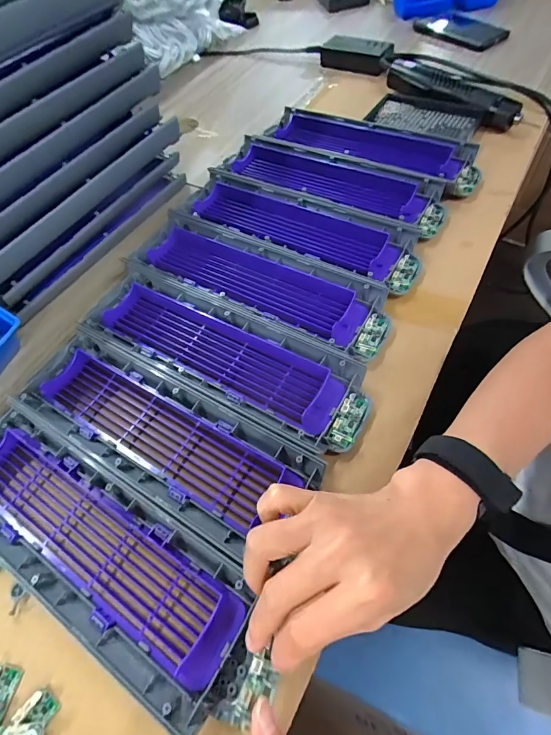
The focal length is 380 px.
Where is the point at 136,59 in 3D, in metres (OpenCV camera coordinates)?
(-0.153, -0.338, 0.420)

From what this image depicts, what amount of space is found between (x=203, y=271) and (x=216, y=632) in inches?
12.69

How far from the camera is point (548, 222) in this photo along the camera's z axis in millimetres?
883

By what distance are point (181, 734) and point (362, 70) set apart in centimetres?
94.5

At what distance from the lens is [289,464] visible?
0.287 meters

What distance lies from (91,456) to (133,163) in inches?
13.07

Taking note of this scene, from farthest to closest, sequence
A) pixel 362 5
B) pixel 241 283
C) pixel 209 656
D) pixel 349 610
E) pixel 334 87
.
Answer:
pixel 362 5
pixel 334 87
pixel 241 283
pixel 209 656
pixel 349 610

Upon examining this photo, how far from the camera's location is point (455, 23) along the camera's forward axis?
84.9cm

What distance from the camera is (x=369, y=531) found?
20.3 centimetres

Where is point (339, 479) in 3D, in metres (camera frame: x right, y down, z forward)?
(0.049, 0.085, 0.290)

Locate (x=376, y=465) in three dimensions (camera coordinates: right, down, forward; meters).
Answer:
(0.077, 0.075, 0.291)

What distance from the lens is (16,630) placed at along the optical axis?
26.3 centimetres

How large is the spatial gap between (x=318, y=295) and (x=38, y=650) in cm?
35.1

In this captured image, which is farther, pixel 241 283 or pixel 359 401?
pixel 241 283

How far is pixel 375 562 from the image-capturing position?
0.185 meters

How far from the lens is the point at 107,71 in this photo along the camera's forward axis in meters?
0.430

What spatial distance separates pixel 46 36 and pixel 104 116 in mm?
109

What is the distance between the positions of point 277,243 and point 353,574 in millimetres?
329

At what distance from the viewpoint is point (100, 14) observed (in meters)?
0.404

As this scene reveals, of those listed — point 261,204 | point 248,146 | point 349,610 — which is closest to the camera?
point 349,610

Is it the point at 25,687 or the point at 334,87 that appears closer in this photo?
the point at 25,687

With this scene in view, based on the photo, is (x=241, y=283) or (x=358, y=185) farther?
(x=358, y=185)

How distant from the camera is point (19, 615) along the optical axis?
0.872ft
